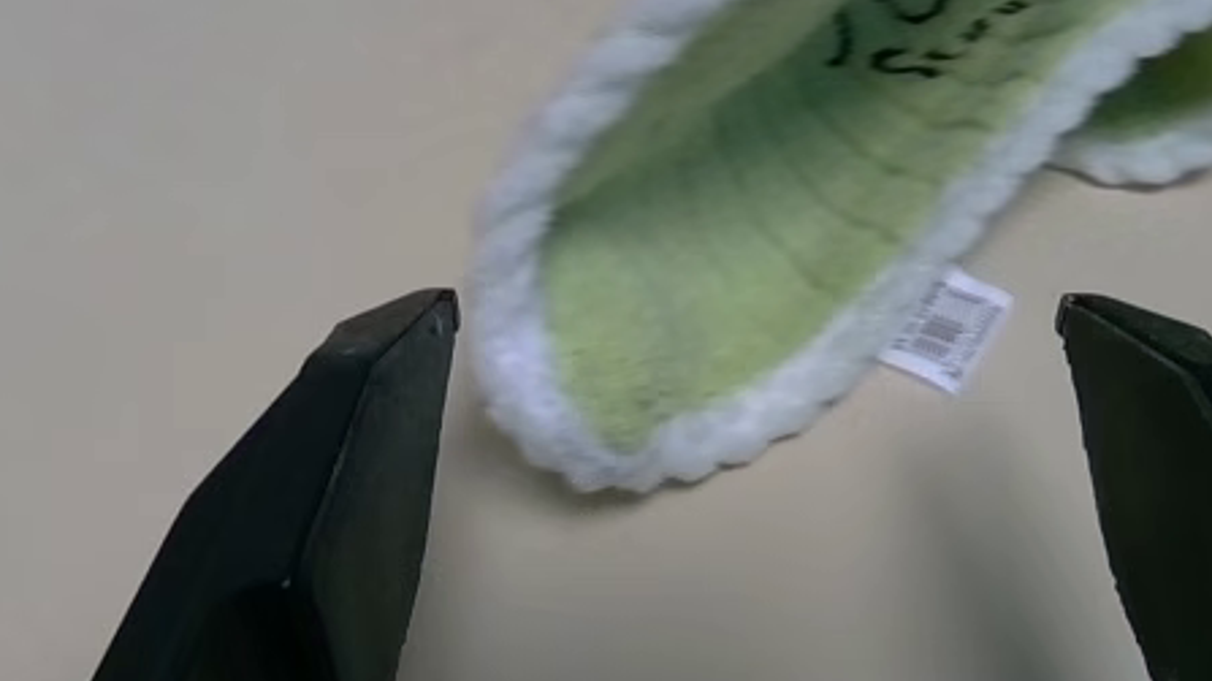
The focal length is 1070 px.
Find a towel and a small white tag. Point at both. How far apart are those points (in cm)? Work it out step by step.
Towel: at (939, 9), depth ≈ 24.8 cm
Small white tag: at (958, 321), depth ≈ 19.2 cm
Offset in the image plane ≈ 6.8 cm
Depth offset = 24.8 - 19.2 = 5.6 cm
Straight-line distance = √(offset in the image plane² + depth offset²) = √(6.8² + 5.6²) = 8.8 cm
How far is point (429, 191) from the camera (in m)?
0.22
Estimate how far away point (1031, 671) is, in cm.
14.9
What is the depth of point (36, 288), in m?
0.20
